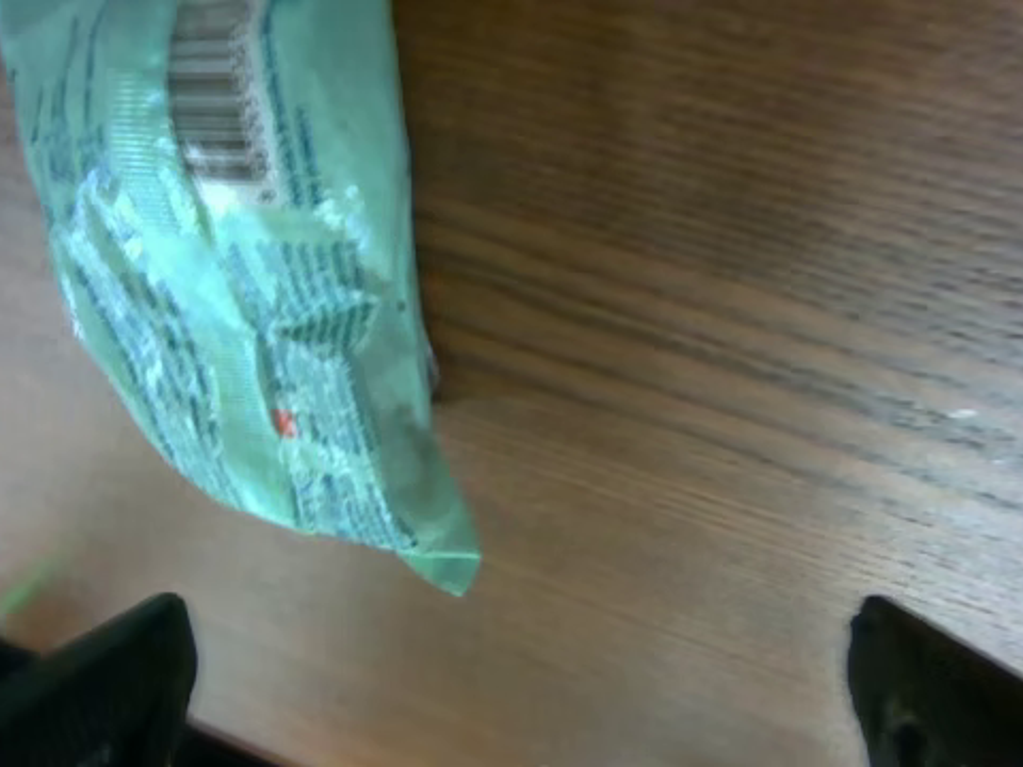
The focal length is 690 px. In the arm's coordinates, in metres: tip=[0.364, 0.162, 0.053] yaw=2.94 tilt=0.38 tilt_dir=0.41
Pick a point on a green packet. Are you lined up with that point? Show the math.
Green packet: at (212, 120)
Where the gripper would land: (607, 382)
Error right in the picture ≈ -0.051 m
Error up in the picture ≈ 0.057 m
Picture right, in the arm's axes = (cos(yaw), sin(yaw)) = (cos(2.94), sin(2.94)) = (-0.980, 0.200)
Picture up, in the arm's axes = (-sin(yaw), cos(yaw)) = (-0.200, -0.980)
Move = error right × picture right + error up × picture up = -0.051 × (-0.980, 0.200) + 0.057 × (-0.200, -0.980) = (0.039, -0.066) m
New position = tip + move = (0.364, 0.162) + (0.039, -0.066) = (0.403, 0.096) m
Distance to move = √(0.039² + (-0.066)²) = 0.077 m
Lined up (within 0.02 m)? 0.077 ≥ 0.02, so no
